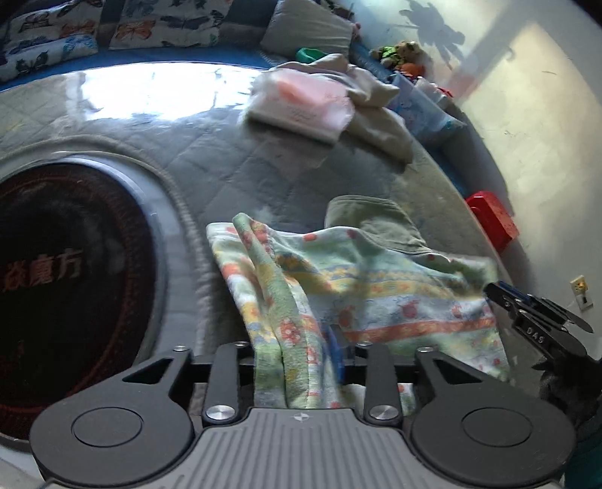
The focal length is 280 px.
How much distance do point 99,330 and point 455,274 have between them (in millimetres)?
328

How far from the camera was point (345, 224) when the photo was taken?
0.807 feet

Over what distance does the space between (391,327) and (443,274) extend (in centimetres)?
11.5

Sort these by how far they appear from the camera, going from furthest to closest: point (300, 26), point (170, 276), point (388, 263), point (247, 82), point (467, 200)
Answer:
point (300, 26) > point (467, 200) > point (247, 82) > point (388, 263) > point (170, 276)

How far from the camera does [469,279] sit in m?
0.282

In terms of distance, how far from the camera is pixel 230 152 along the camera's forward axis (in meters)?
0.257

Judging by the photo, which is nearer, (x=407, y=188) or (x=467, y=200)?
(x=407, y=188)

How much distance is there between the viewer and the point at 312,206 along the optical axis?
0.262 metres

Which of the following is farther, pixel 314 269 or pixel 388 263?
pixel 388 263

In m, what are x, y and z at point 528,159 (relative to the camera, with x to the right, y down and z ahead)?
(1.170, -0.548, 1.029)

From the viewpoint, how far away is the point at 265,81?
27.7 centimetres

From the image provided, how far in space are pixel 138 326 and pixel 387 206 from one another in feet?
0.833

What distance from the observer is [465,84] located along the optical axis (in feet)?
3.859

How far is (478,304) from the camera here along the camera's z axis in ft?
0.878

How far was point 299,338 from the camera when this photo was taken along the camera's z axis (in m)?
0.137

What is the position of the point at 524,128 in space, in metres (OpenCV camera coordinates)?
(1.160, -0.713, 0.989)

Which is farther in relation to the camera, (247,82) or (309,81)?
(247,82)

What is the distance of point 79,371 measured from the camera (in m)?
0.119

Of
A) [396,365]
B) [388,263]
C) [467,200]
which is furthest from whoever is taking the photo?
[467,200]

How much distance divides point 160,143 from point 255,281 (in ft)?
0.589

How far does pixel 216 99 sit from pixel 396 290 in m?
0.306

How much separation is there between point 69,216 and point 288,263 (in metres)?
0.177

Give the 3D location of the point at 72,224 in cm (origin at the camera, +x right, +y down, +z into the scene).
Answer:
(-17.5, -3.0, 15.7)
